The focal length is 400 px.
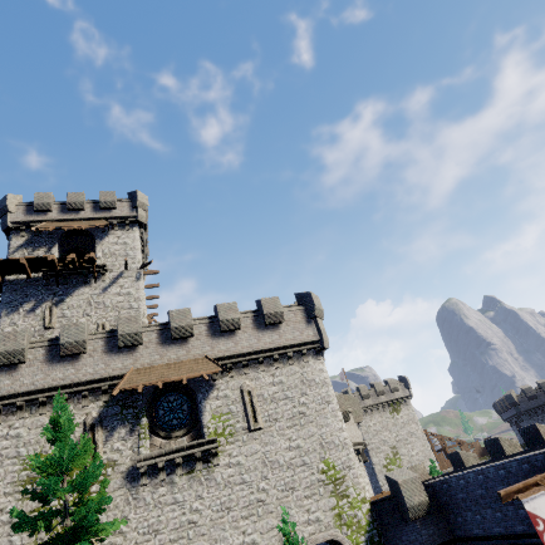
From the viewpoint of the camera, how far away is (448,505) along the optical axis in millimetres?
22103

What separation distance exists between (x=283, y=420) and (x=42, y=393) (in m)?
13.2

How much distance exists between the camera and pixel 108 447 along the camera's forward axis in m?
21.8

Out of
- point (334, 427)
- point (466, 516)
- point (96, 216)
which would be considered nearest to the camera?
point (466, 516)

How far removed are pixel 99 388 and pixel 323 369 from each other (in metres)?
13.4

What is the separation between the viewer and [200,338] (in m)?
25.6

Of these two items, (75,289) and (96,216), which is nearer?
(75,289)

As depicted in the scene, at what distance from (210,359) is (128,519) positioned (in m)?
8.38

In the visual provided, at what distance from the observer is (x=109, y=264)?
33339 millimetres

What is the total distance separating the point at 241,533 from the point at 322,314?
13.5 meters

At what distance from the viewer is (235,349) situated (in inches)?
1013

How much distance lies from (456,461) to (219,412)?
16101 millimetres

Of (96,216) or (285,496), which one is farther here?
(96,216)

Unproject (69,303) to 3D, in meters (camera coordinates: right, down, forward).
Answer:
(-15.25, 2.22, 30.90)

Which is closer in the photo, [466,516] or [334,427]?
[466,516]

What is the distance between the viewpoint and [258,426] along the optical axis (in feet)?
78.4

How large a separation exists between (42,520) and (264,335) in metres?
14.2

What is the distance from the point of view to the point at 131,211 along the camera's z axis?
3604 cm

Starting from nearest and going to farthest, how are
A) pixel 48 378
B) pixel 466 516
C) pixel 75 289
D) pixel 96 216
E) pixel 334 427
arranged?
pixel 466 516
pixel 48 378
pixel 334 427
pixel 75 289
pixel 96 216

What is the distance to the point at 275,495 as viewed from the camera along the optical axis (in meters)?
22.4

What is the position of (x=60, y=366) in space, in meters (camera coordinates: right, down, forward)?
(-11.63, 5.06, 22.92)

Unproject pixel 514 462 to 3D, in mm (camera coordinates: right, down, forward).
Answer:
(10311, 8039, 17784)

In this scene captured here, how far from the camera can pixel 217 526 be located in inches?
832
